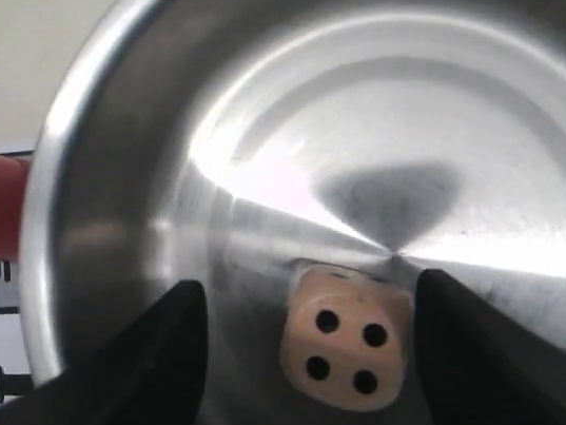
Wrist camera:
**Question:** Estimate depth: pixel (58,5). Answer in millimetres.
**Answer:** Estimated at 177 millimetres.

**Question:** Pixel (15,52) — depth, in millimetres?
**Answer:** I'd say 179 millimetres.

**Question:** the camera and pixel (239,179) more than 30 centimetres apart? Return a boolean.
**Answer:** false

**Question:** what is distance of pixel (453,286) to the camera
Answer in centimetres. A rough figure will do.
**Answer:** Its depth is about 11 centimetres.

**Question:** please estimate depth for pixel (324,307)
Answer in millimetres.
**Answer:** The depth is 119 millimetres.

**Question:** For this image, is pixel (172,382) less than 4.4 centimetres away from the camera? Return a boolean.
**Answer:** false

